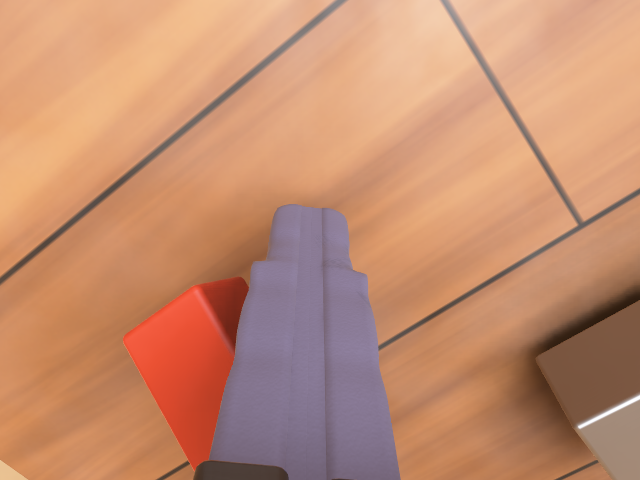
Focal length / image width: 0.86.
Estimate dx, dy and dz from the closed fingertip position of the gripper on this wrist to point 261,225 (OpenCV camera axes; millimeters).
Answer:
(-19, -3, 43)

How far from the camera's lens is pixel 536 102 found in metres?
0.190

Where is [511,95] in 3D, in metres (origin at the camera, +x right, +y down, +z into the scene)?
(0.066, -0.050, 0.189)

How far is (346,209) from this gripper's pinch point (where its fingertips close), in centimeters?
4.3

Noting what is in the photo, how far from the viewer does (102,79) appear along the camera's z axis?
0.612 feet

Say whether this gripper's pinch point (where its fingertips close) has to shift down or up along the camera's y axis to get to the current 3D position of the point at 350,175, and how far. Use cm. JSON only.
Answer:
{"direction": "up", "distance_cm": 2.1}

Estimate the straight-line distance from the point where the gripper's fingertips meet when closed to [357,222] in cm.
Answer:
4.6

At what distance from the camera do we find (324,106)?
191mm

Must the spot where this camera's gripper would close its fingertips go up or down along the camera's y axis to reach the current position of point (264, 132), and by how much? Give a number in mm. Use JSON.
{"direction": "up", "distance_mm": 35}

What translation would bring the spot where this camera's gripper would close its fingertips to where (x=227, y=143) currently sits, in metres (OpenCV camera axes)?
(-0.029, -0.032, 0.028)

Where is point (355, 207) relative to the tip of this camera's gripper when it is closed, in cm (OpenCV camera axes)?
(1.7, -1.0, 3.9)

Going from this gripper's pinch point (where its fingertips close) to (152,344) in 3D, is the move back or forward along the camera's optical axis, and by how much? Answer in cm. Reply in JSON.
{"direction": "back", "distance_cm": 2.6}

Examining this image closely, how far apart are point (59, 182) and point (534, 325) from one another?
0.197m

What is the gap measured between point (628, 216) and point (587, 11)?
0.258 ft

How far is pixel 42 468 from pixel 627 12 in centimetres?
31.1

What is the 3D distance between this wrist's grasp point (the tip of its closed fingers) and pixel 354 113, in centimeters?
5.0

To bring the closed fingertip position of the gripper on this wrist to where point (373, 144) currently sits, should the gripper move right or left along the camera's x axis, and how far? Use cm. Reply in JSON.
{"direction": "right", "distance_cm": 2.3}

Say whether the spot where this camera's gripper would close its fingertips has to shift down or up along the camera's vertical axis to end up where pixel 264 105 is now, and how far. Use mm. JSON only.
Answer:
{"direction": "up", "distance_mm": 44}

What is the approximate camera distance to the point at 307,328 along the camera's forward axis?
109 mm

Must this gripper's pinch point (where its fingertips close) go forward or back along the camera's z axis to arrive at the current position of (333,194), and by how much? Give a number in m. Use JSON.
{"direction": "forward", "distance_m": 0.037}
